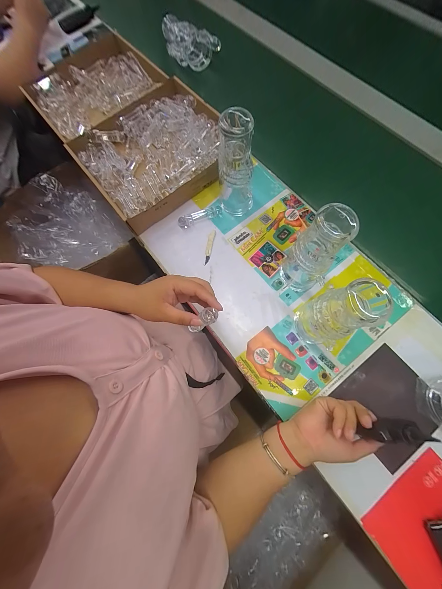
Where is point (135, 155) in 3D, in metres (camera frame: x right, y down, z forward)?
(-0.202, -0.328, 0.501)

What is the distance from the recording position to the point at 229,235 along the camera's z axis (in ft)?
1.49

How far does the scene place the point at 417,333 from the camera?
0.38 meters

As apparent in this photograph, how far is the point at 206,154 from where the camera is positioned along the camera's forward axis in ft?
1.52

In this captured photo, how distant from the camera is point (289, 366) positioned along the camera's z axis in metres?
0.38

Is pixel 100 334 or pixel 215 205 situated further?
pixel 215 205

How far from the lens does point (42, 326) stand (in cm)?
22.8

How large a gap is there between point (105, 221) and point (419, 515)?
975 millimetres

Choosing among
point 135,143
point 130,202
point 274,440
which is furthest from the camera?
point 135,143

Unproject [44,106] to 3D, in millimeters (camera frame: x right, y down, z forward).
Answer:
(-447, -475, 536)

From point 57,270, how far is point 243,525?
1.572ft

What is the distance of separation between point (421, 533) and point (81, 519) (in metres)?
0.47

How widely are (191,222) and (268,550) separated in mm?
1010

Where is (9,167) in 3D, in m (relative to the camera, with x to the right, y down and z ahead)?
(-0.699, -0.420, 0.701)

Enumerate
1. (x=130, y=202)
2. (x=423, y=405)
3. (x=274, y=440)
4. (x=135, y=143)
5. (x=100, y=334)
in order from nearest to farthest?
(x=100, y=334)
(x=274, y=440)
(x=423, y=405)
(x=130, y=202)
(x=135, y=143)

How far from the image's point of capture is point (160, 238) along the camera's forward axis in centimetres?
46.8

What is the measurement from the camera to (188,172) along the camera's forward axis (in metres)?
0.48

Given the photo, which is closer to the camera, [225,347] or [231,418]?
[225,347]

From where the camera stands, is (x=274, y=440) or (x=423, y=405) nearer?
(x=274, y=440)

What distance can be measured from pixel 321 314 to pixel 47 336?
327 millimetres

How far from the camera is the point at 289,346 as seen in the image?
0.39 m

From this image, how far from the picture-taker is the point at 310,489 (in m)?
0.72

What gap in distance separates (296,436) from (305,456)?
0.03 metres
